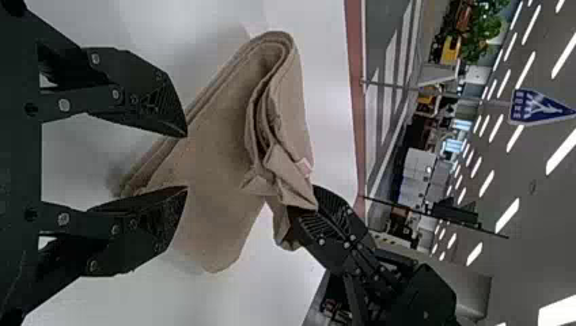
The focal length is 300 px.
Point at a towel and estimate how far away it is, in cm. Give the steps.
Position in the image: (241, 162)
Edge pixels: (177, 249), (304, 108)
Span in pixels = √((304 − 177)² + (249 − 108)²) = 190 px
True span ≈ 17.8 cm
Distance = focal length × true span ÷ span in pixels = 300 × 17.8 ÷ 190 = 28.1 cm
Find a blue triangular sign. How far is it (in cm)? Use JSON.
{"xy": [534, 110], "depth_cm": 259.1}
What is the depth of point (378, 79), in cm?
417.4
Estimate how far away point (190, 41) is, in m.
0.240
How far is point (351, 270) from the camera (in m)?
0.272
